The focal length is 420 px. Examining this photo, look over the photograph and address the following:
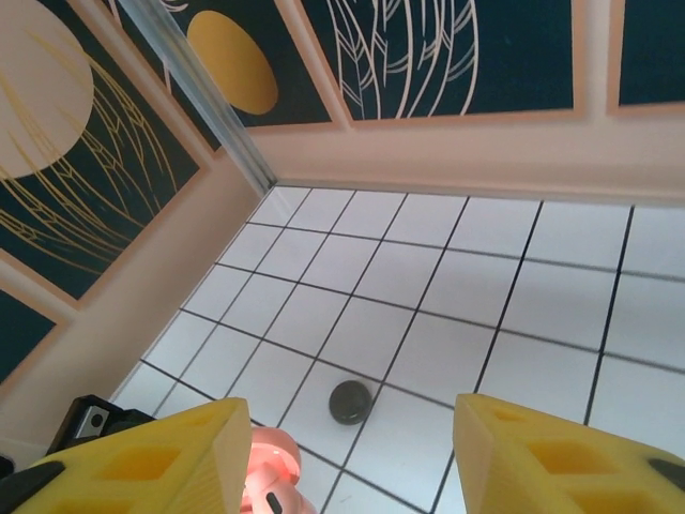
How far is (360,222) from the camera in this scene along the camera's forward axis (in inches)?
26.48

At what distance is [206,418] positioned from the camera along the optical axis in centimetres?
7.9

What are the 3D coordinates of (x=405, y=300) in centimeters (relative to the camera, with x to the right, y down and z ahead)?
(8.0, 5.0, 54.1)

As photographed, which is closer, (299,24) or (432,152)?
(299,24)

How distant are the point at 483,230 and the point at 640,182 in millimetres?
187

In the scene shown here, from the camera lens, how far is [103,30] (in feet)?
2.052

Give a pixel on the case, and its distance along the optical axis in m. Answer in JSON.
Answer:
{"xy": [269, 482], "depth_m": 0.143}

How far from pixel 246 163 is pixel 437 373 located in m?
0.587

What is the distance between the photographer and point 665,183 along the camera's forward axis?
1.591ft

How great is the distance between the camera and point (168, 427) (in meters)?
0.075

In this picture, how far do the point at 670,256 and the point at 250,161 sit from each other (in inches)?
27.61

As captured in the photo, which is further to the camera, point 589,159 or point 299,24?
point 299,24

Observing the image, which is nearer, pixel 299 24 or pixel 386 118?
pixel 299 24

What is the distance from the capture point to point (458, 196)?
2.037 feet

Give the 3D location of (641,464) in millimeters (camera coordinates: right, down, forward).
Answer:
(44, 30, 61)

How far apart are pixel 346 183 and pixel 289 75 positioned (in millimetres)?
205

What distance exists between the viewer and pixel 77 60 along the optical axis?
1.988 feet

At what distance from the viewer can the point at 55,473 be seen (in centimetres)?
6.2
